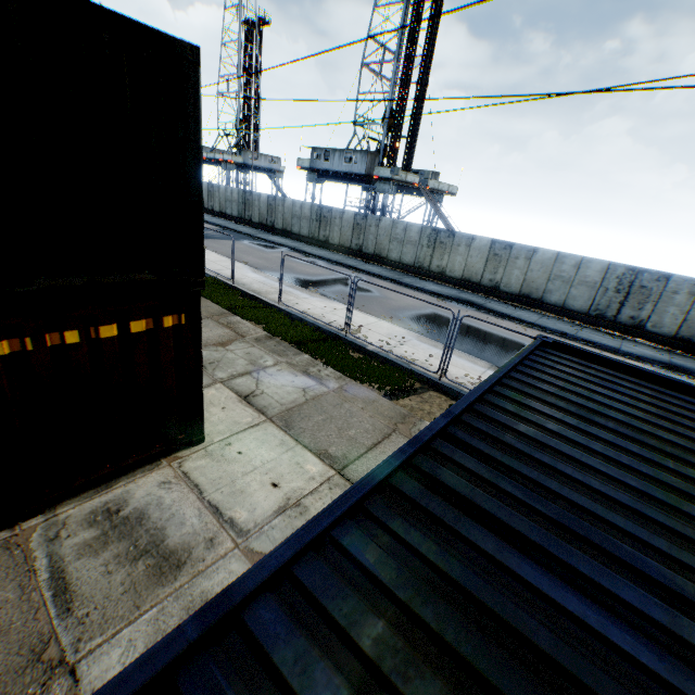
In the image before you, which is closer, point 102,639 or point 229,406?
point 102,639

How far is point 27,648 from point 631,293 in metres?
23.1

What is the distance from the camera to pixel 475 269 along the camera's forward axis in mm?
22203

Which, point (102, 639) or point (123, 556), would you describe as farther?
point (123, 556)

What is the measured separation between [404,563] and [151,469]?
5400mm

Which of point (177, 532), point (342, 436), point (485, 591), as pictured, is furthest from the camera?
point (342, 436)

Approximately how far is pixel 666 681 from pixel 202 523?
5111 mm

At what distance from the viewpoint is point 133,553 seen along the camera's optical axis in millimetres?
4559

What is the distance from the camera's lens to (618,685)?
1.52 metres

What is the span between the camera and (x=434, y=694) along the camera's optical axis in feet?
4.61

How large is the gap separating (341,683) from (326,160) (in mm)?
36328

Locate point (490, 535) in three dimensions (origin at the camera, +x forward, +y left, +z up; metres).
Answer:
(2.14, -0.88, -1.16)

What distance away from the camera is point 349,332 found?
12273 millimetres

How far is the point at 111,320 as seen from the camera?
4.62 metres

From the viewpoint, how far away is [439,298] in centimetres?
2061

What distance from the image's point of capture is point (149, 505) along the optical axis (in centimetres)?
523

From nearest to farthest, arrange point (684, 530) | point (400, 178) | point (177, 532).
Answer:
1. point (684, 530)
2. point (177, 532)
3. point (400, 178)

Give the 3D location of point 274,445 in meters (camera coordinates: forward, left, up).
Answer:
(6.80, 1.43, -1.92)

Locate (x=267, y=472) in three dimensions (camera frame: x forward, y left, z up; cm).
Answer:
(614, 141, -222)

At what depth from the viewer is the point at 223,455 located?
6.37 metres

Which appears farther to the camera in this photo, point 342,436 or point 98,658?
point 342,436

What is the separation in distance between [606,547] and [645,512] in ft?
2.08

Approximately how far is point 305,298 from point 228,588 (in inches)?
587
